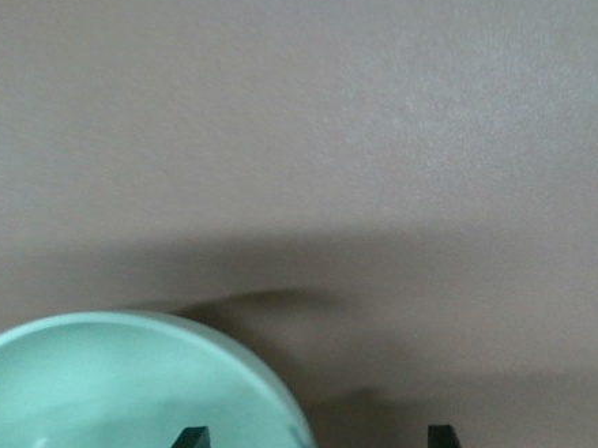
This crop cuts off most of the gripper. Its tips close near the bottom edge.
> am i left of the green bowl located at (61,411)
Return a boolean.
False
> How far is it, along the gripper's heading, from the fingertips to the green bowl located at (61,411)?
0.036 m
